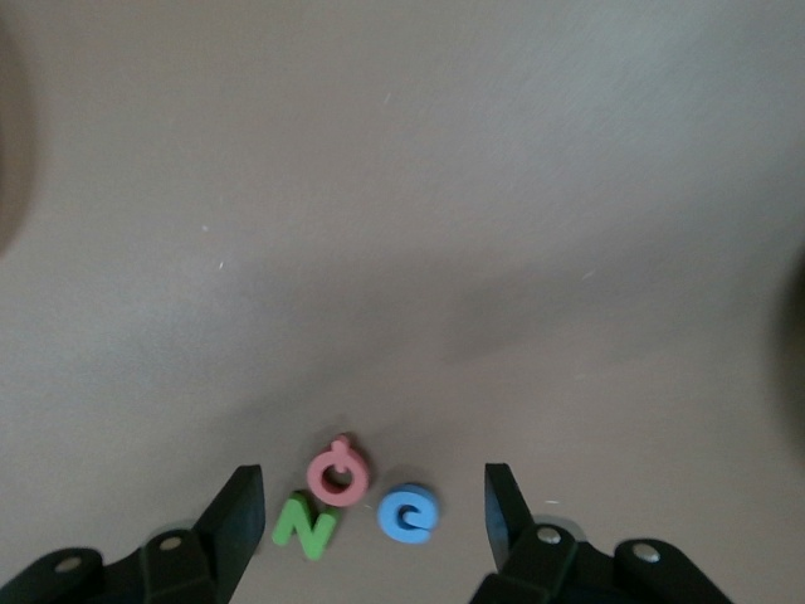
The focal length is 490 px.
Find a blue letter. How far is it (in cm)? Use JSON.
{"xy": [408, 514], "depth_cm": 26.5}
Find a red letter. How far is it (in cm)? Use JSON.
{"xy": [336, 471], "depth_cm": 27.0}
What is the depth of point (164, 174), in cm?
24.6
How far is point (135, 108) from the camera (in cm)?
24.2
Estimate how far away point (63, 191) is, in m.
0.25
